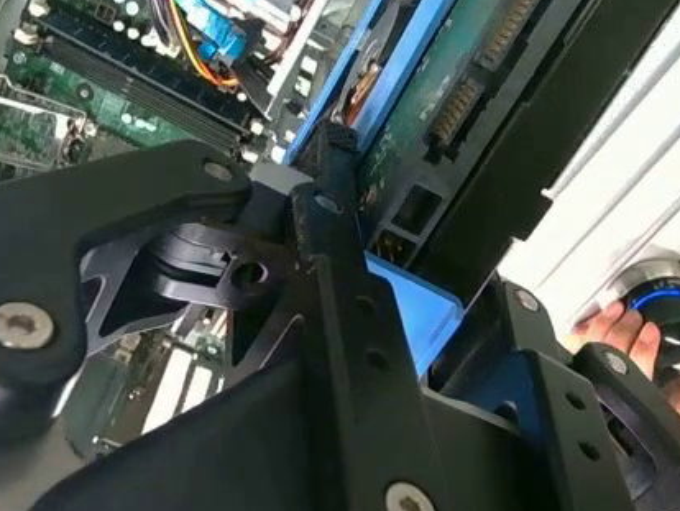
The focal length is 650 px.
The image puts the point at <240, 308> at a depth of 11.1 centimetres.
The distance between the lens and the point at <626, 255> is 48.1 centimetres.
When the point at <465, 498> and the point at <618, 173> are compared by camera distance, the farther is the point at <618, 173>.
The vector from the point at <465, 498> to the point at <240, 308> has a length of 5.0 centimetres.
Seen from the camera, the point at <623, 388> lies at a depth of 11.2 centimetres.
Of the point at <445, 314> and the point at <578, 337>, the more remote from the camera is the point at <578, 337>.
